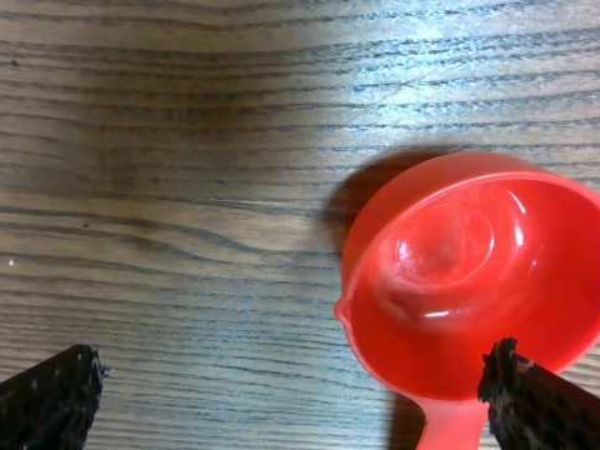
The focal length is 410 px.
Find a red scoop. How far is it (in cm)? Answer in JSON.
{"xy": [485, 268], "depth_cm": 11.7}
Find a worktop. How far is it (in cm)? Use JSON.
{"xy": [149, 150], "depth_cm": 11.1}
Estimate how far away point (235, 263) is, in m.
0.122
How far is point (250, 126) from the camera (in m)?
0.110
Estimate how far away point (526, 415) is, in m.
0.083
